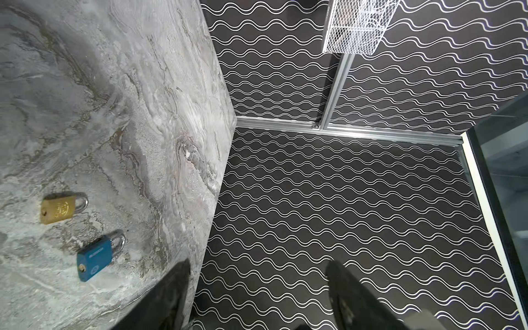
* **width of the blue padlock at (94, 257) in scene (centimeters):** 4
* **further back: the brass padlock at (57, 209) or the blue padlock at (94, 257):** blue padlock
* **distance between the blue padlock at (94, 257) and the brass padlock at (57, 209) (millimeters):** 83
